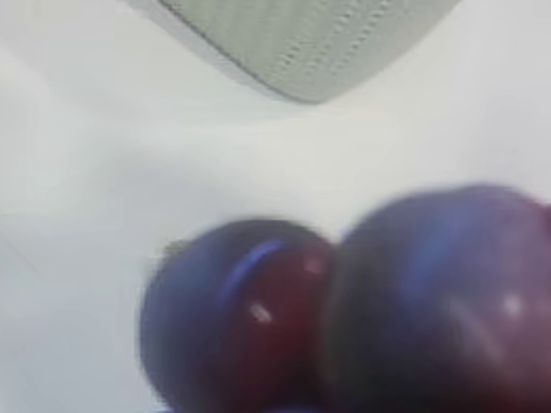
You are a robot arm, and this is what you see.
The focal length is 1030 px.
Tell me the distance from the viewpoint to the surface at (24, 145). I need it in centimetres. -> 41.4 cm
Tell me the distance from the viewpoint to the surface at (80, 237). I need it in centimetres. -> 39.5 cm
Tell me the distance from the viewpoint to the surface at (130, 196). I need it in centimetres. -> 41.9 cm
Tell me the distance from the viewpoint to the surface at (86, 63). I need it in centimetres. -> 45.6 cm
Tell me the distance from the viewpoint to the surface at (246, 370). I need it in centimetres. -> 8.4 cm
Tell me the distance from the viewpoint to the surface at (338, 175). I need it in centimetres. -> 47.4 cm
